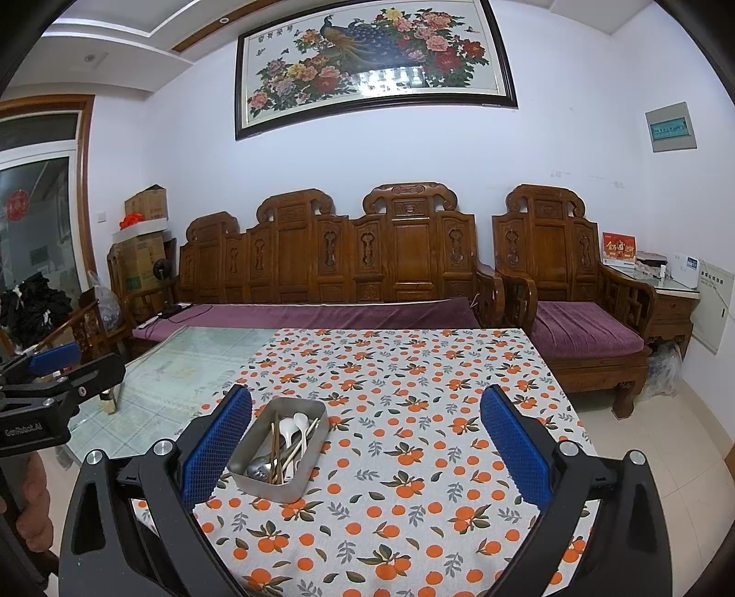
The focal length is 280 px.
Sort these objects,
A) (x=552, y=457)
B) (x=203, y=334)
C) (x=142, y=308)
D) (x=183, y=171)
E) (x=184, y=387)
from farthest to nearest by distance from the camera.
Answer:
1. (x=183, y=171)
2. (x=142, y=308)
3. (x=203, y=334)
4. (x=184, y=387)
5. (x=552, y=457)

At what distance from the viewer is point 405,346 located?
81.2 centimetres

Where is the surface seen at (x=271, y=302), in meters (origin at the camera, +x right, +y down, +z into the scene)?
(-0.593, -0.046, 1.710)

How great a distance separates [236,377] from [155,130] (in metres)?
2.562

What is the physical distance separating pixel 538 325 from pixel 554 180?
930 mm

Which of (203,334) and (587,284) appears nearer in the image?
(203,334)

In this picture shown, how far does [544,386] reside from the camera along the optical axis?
546mm

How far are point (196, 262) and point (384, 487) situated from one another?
6.727ft

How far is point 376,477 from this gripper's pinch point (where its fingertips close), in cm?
35.2

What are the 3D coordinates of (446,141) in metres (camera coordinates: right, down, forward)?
(0.451, -0.941, 1.334)

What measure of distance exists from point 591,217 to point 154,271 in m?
2.888

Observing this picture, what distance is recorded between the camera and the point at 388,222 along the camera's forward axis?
1511 mm

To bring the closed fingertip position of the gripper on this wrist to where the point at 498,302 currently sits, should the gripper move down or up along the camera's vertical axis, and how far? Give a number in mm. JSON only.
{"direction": "up", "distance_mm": 62}

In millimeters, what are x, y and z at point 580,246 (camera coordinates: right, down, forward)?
(1236, -367, 1253)

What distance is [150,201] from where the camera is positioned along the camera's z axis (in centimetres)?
166.7

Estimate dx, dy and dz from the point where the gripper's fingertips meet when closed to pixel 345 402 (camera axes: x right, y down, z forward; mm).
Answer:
(-45, 165, 462)

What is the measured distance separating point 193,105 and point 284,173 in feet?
3.895

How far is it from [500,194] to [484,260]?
1.289 feet

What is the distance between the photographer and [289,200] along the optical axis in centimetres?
160.0

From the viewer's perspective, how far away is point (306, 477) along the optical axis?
383mm

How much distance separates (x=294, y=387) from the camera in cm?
65.4

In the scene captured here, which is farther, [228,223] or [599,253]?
[228,223]

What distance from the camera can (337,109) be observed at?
54.19 inches

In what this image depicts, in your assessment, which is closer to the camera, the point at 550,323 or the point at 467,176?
the point at 550,323

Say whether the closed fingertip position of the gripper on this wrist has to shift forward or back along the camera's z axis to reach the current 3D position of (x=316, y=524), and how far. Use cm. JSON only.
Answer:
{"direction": "forward", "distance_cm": 18.3}

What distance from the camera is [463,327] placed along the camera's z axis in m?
1.157

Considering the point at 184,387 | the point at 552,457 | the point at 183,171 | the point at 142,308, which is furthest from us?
the point at 183,171
